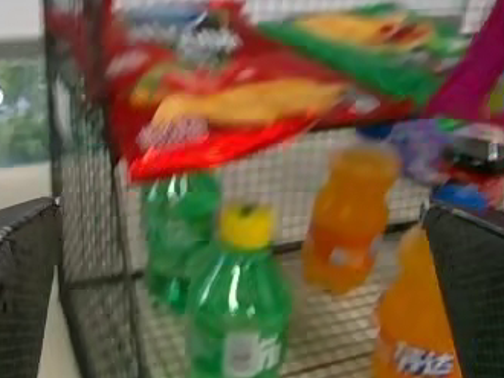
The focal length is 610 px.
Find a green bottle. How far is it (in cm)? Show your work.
Position in the image: (240, 304)
Edge pixels: (190, 324), (288, 328)
Apparent size = √((288 − 190)² + (328 − 324)²) = 98 px
True size ≈ 5.3 cm
Distance = focal length × true size / apparent size = 610 × 5.3 / 98 = 33.0 cm
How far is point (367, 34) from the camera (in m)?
0.402
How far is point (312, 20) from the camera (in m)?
0.426
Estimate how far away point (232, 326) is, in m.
0.318
